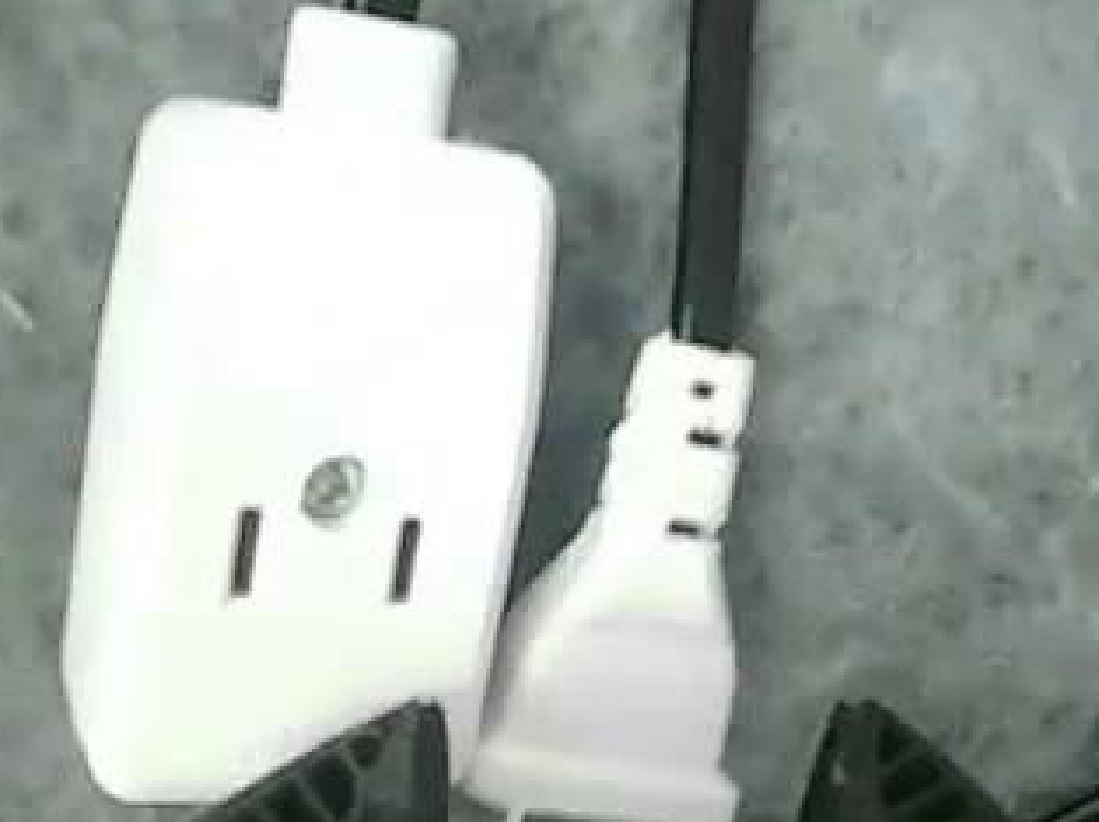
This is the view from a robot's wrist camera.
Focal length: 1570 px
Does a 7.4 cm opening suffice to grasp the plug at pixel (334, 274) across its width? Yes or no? Yes
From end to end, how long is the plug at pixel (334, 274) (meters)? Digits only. 0.053
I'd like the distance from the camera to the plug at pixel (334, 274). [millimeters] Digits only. 108
